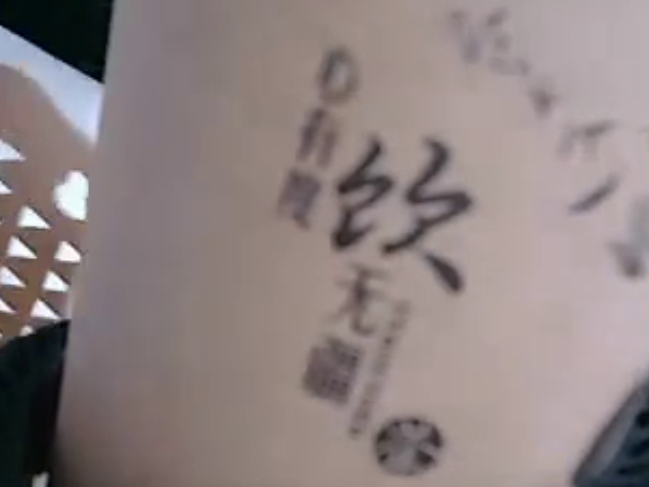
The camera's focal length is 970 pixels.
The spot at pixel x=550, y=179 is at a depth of 7.7 centimetres.
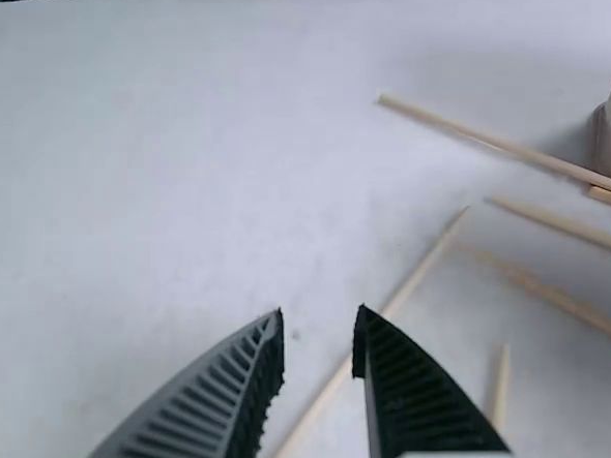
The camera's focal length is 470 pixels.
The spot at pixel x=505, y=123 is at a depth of 27.0 centimetres.
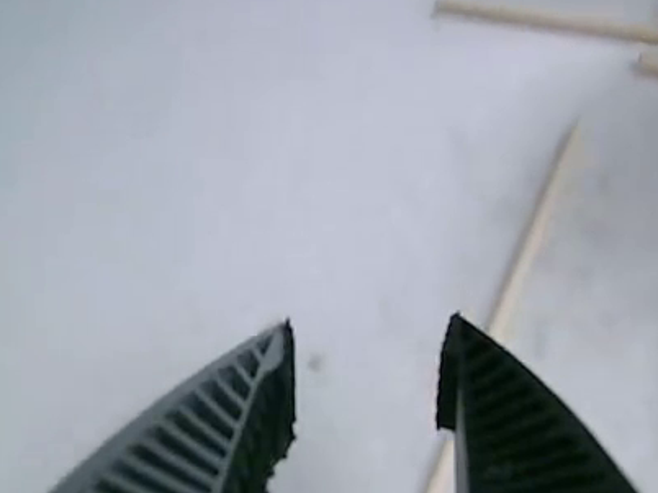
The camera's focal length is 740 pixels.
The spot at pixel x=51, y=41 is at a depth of 42.7 centimetres.
